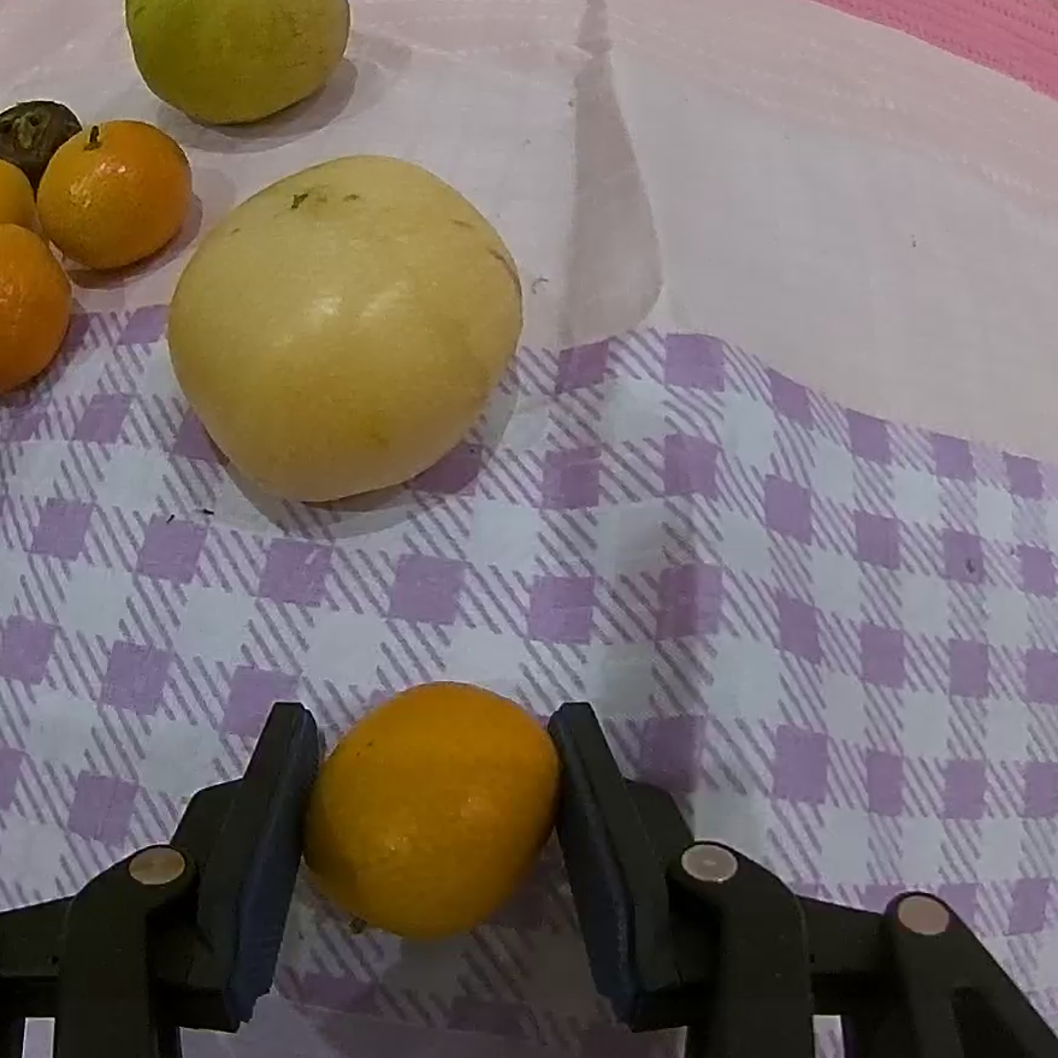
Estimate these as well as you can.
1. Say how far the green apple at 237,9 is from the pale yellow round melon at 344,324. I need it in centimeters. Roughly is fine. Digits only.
12
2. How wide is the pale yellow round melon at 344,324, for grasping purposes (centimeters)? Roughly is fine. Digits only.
6
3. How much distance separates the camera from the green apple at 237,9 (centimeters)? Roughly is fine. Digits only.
15
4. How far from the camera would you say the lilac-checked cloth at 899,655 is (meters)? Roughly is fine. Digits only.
0.13
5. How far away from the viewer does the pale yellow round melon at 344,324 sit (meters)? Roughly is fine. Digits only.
0.11
